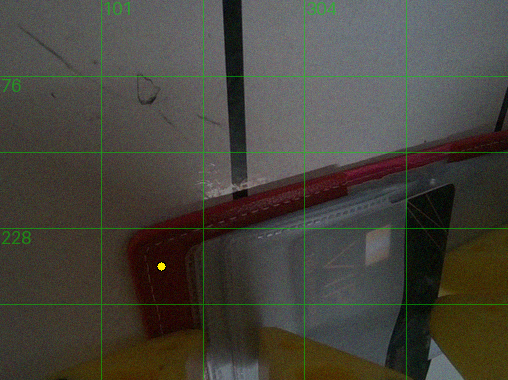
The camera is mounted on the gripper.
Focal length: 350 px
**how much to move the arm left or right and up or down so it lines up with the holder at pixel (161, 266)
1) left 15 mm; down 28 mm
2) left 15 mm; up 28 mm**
2

